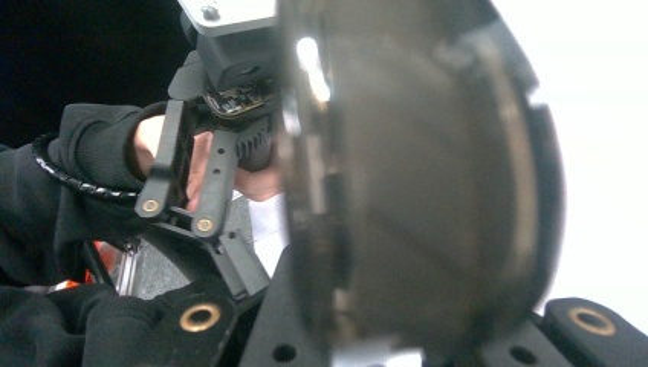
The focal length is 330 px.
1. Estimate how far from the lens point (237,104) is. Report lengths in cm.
Seen from the camera, point (237,104) lies at a depth of 15.8 cm.
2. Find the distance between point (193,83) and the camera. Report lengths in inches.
From the viewpoint of this photo, point (193,83) is 6.1 in away.
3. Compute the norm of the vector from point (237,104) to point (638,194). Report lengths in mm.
Point (237,104) and point (638,194) sit about 246 mm from each other.
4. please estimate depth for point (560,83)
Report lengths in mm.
From the lens, point (560,83) is about 282 mm away.
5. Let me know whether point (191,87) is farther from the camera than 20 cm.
no
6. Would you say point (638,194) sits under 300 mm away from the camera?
yes
